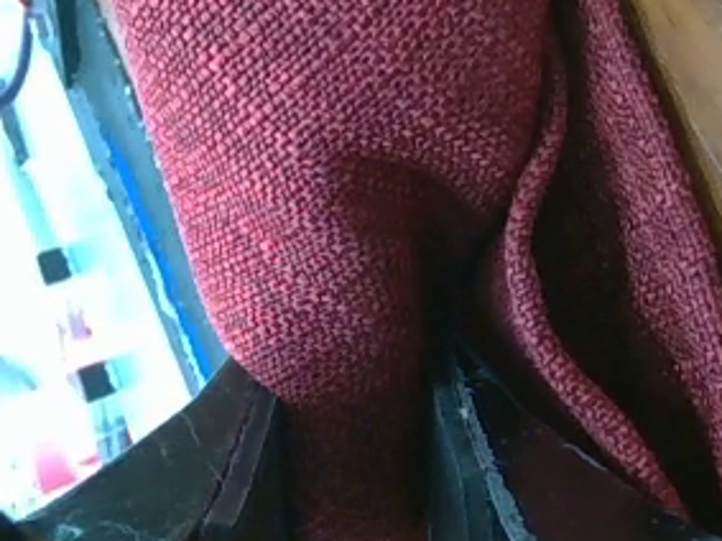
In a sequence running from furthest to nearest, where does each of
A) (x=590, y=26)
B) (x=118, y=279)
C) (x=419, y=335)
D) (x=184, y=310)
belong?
(x=118, y=279), (x=184, y=310), (x=419, y=335), (x=590, y=26)

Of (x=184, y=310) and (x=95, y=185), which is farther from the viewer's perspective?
(x=95, y=185)

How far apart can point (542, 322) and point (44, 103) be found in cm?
53.1

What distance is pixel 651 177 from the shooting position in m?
0.095

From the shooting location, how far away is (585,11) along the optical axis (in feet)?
0.313

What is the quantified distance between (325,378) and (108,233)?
419 millimetres

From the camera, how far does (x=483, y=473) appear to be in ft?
0.295

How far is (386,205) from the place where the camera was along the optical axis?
102 mm

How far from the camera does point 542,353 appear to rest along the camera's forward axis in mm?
106

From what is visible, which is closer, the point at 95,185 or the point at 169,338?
the point at 169,338

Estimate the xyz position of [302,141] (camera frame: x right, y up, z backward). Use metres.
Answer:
(-0.006, 0.012, -0.096)

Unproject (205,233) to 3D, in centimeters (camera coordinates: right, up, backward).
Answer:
(-1.7, 0.4, -11.0)

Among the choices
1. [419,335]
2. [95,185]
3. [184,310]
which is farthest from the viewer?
[95,185]

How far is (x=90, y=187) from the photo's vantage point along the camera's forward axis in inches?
20.33

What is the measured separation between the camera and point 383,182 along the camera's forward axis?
0.327 feet

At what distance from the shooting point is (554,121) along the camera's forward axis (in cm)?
10.2

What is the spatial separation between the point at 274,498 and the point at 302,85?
0.152 feet

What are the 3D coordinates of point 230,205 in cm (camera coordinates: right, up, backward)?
(-1.3, 0.7, -10.3)

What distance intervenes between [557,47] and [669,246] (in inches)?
0.92

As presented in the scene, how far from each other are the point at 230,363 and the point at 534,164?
43 mm

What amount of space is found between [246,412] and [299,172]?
26mm

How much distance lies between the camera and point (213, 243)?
0.109 m

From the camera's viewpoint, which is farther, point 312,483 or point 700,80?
point 312,483
